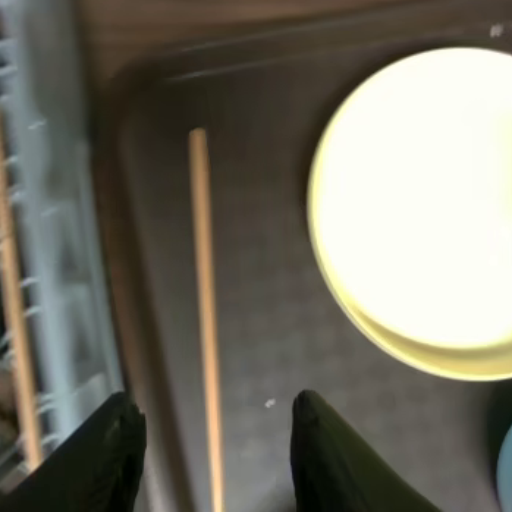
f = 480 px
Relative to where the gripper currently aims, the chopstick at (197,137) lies 6 mm to the left and 9 mm up.
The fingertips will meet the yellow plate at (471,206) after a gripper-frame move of 155 mm to the right, 28 mm down and 191 mm forward.
